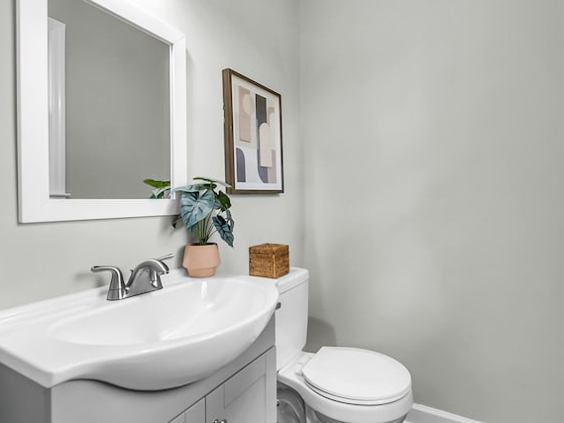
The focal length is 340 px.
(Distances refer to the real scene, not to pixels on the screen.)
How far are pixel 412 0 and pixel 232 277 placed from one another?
1.59m

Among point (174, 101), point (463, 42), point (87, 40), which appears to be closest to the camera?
point (87, 40)

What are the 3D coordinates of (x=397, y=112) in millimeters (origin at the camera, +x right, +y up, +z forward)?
(582, 497, 1701)

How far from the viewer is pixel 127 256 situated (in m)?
0.99

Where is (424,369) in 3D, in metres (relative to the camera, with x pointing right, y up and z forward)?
(0.70, -0.77, 1.66)

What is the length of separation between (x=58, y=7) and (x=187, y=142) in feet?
1.66

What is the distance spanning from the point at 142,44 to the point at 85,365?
95cm

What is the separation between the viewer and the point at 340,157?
1865mm

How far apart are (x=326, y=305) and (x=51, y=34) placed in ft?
5.46

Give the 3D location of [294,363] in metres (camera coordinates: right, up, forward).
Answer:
(0.05, -0.64, 1.44)

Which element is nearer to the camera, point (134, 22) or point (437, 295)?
point (134, 22)

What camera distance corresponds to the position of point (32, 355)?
0.54 m

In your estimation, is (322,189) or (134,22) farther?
(322,189)

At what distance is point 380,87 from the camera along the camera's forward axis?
174 cm

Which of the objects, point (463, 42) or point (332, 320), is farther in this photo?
point (332, 320)

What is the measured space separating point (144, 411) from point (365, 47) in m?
1.83

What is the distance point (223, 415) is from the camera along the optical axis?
798 mm

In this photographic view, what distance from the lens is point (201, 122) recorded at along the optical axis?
1277 millimetres

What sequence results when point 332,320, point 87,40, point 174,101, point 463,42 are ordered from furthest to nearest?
1. point 332,320
2. point 463,42
3. point 174,101
4. point 87,40

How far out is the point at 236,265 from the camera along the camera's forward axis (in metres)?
1.46

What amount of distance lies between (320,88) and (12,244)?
162 cm

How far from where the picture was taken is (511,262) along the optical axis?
1497 millimetres

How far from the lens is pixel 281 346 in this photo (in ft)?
4.54
